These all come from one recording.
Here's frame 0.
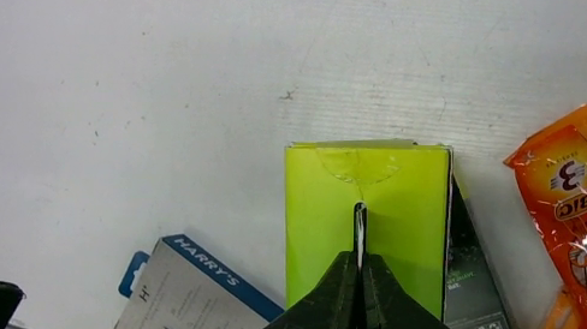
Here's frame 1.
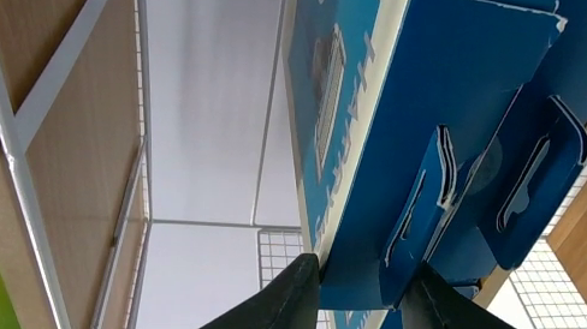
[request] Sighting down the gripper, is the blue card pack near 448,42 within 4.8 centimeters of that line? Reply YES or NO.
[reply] NO.
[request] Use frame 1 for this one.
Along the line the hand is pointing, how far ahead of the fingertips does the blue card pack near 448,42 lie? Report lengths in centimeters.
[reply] The blue card pack near 448,42: 0.6 centimeters.
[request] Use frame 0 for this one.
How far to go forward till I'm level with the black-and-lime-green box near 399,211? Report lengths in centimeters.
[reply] Roughly 0.9 centimeters ahead of the tips.
